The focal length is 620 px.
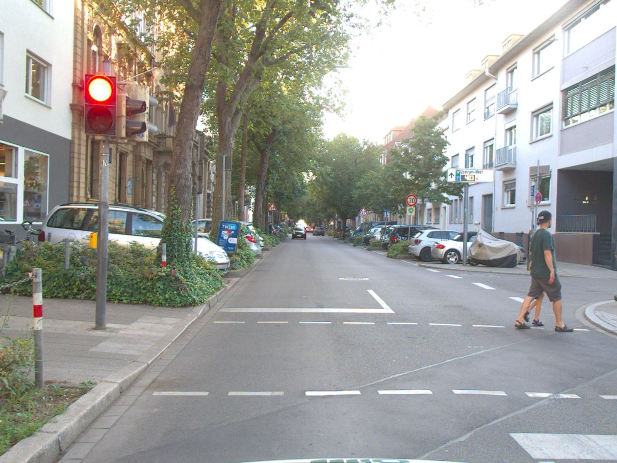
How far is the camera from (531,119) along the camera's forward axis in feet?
103

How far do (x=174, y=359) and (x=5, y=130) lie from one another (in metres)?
13.1

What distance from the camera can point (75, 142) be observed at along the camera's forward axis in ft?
74.1

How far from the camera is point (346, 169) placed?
217ft

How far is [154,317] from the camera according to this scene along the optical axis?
381 inches

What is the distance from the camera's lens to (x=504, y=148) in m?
34.1

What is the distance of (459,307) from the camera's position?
11.7 meters

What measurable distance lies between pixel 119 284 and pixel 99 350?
3720mm

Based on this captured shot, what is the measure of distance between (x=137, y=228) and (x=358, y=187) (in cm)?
5144

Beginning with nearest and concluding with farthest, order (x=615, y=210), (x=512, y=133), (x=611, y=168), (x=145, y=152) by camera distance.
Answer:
(x=615, y=210) < (x=611, y=168) < (x=145, y=152) < (x=512, y=133)

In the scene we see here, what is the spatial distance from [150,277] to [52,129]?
1203cm

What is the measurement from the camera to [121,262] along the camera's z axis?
11582 millimetres

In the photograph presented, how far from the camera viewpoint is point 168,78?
12027 millimetres

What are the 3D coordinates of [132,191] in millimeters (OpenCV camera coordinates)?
(-8627, -1886, 30739)

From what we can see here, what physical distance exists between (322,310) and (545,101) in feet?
74.0

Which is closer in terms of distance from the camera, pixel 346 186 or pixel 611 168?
pixel 611 168

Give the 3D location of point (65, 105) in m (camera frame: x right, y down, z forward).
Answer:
(-8.43, -4.16, 21.88)

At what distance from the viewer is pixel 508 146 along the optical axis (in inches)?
1386

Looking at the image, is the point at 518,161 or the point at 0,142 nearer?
the point at 0,142

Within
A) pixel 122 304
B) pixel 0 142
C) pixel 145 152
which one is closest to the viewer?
pixel 122 304

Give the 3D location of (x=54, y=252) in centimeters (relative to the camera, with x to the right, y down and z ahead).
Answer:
(-508, 40, 1264)

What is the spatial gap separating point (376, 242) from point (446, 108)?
13.2 meters

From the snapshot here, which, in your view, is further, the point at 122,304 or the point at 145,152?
the point at 145,152
